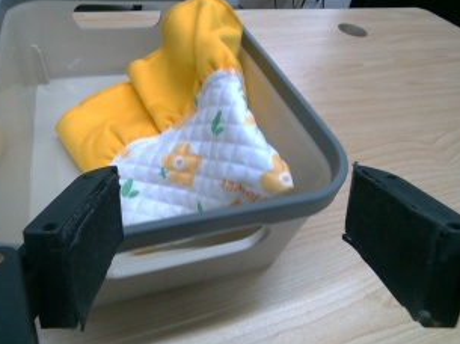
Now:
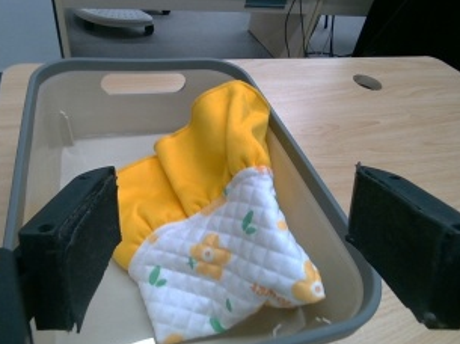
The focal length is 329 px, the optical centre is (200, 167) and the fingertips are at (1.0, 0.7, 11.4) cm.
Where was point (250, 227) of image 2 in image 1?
[218, 127]
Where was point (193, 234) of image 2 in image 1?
[165, 146]
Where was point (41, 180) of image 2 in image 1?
[12, 113]
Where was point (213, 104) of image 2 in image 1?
[182, 17]
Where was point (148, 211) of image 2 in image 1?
[120, 129]
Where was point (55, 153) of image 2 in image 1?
[29, 90]
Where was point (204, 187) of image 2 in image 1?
[176, 104]
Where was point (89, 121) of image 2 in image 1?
[64, 58]
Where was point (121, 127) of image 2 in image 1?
[97, 65]
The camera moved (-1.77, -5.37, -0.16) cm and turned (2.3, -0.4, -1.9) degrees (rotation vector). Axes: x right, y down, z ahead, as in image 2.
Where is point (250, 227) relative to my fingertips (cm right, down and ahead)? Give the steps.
Match in image 1: (218, 127)
Lens distortion: small
With the camera's turn undone = (218, 127) rotated by (-2.3, 0.4, 1.9) degrees = (221, 141)
Disparity in y = 141 - 227 = -86 px
Pixels from centre = 141 - 167 = -26 px
Depth = (focal length × move down - pixels from centre × move ahead) / disparity = (329 × (-5.37) - (-26) × (-0.16)) / (-86) = (-1766.73 - 4.16) / (-86) = -1770.89 / (-86) = 20.6 cm
Right of the camera = (x - centre x) × depth / focal length = (250 - 200) × 20.6 / 329 = 3.1 cm
Down from the camera = (y - centre y) × depth / focal length = (227 - 167) × 20.6 / 329 = 3.8 cm
From the fingertips = (right, down, depth) - fingertips = (3.1, 3.8, 20.6) - (1.0, 0.7, 11.4) = (2.1, 3.1, 9.2) cm
Would the fingertips close on that exact spot? no
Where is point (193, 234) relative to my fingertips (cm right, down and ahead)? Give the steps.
Match in image 1: (165, 146)
Lens distortion: small
With the camera's turn undone = (165, 146) rotated by (-2.3, 0.4, 1.9) degrees = (168, 158)
Disparity in y = 158 - 234 = -76 px
Pixels from centre = 158 - 167 = -9 px
Depth = (focal length × move down - pixels from centre × move ahead) / disparity = (329 × (-5.37) - (-9) × (-0.16)) / (-76) = (-1766.73 - 1.44) / (-76) = -1768.17 / (-76) = 23.3 cm
Right of the camera = (x - centre x) × depth / focal length = (193 - 200) × 23.3 / 329 = -0.5 cm
Down from the camera = (y - centre y) × depth / focal length = (234 - 167) × 23.3 / 329 = 4.7 cm
From the fingertips = (right, down, depth) - fingertips = (-0.5, 4.7, 23.3) - (1.0, 0.7, 11.4) = (-1.5, 4.0, 11.9) cm
Would the fingertips close on that exact spot? no
